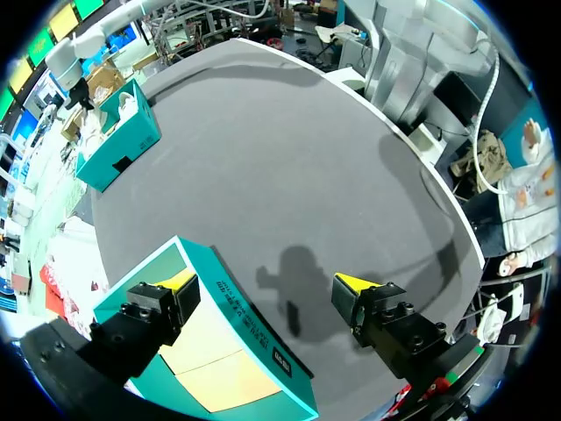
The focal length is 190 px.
Query: Point (179, 198) is how far from the camera?
Options: 19.7 centimeters | 41.7 centimeters | 28.6 centimeters
Result: 41.7 centimeters
Query: Point (401, 103) is how far from the camera?
Options: 134.4 centimeters | 89.7 centimeters | 59.8 centimeters
Result: 59.8 centimeters
Query: Point (225, 331) is how far from the camera?
Options: 14.5 centimeters | 31.0 centimeters | 66.5 centimeters | 6.8 centimeters
Result: 31.0 centimeters
Query: Point (275, 104) is how far from the camera?
Options: 50.0 centimeters | 29.8 centimeters
Result: 50.0 centimeters
Query: Point (167, 350) is how far from the camera?
Options: 9.8 centimeters | 50.1 centimeters | 29.1 centimeters | 16.8 centimeters
Result: 29.1 centimeters
Query: Point (125, 263) is how far from the camera?
Options: 18.1 centimeters | 36.8 centimeters | 74.8 centimeters | 8.9 centimeters
Result: 36.8 centimeters
